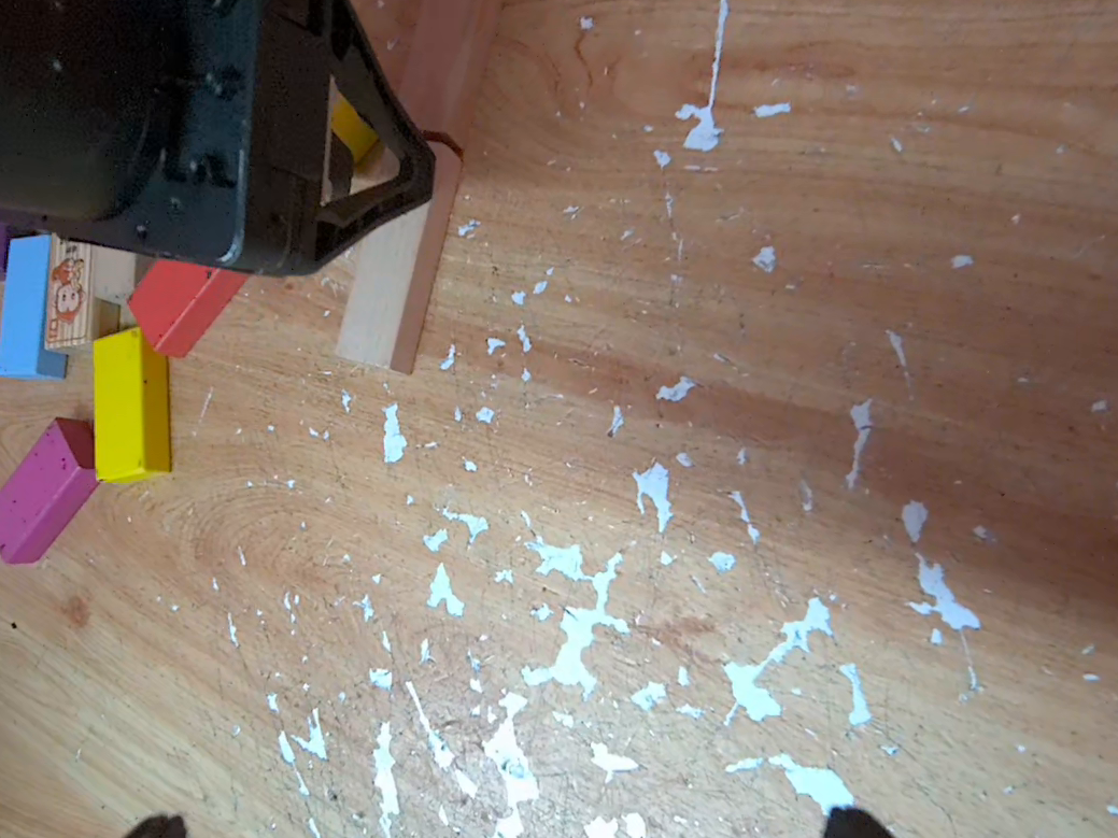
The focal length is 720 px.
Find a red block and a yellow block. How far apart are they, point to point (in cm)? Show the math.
Red block: at (181, 298), depth ≈ 29.3 cm
Yellow block: at (131, 373), depth ≈ 30.3 cm
Gap in the image plane ≈ 3.7 cm
Depth gap = 30.3 − 29.3 = 1.0 cm
Straight-line distance = √(gap in the image plane² + depth gap²) = √(3.7² + 1.0²) = 3.8 cm
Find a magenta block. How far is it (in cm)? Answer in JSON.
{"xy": [52, 481], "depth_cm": 31.4}
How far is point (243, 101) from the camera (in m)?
0.144
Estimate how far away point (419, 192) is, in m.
0.224
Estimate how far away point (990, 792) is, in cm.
18.3
